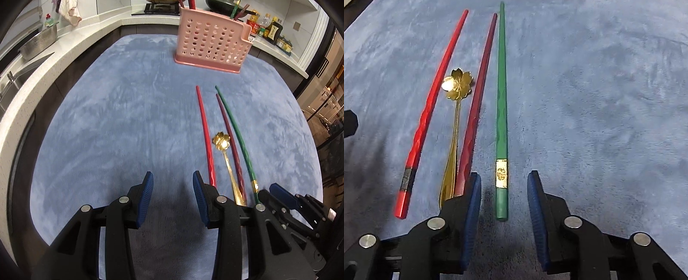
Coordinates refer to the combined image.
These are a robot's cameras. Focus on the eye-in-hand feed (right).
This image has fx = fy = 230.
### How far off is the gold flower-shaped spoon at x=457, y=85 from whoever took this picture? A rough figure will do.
Roughly 0.18 m

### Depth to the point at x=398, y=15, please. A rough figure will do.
Roughly 0.28 m

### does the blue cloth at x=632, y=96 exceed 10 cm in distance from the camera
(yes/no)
Yes

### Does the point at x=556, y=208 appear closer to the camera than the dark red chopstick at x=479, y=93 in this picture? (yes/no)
Yes

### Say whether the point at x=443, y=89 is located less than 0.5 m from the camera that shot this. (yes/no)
Yes

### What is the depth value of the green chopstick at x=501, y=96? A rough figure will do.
Roughly 0.18 m

